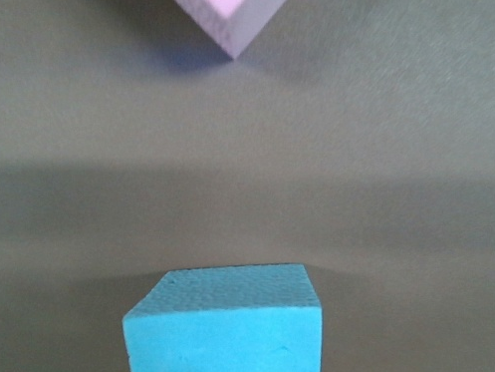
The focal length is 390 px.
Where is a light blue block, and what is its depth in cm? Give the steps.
Pixel: (223, 342)
Edge pixels: (131, 371), (319, 371)
Size in the image = 319 - 131 = 188 px
Real size ≈ 5.5 cm
Depth = focal length * real size / size in the image = 390 * 5.5 / 188 = 11.4 cm
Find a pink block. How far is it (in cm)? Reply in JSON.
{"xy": [232, 21], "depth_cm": 9.6}
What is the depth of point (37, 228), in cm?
16.4
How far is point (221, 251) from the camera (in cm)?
16.6
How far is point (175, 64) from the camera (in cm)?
14.6
